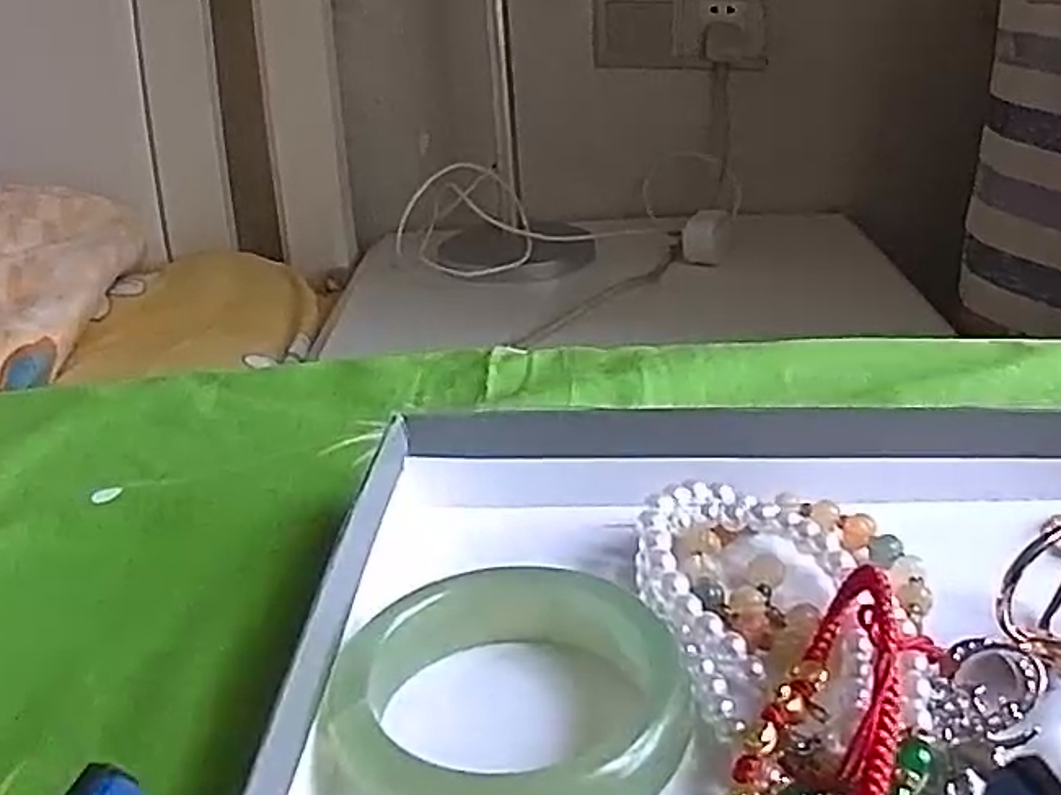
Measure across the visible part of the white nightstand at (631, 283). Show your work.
Physical size: about 50.9 cm
Endpoints: (342, 293), (899, 274)
Apparent size = sqrt((899 - 342)^2 + (293 - 274)^2) = 557 px
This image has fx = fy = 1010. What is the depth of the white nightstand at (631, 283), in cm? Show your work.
Depth = focal length * physical size / apparent size = 1010 * 50.9 / 557 = 92.3 cm
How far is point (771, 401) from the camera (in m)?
0.350
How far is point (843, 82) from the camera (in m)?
0.960
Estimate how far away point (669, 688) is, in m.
0.205
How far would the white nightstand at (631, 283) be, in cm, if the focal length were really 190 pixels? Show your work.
Depth = focal length * physical size / apparent size = 190 * 50.9 / 557 = 17.4 cm
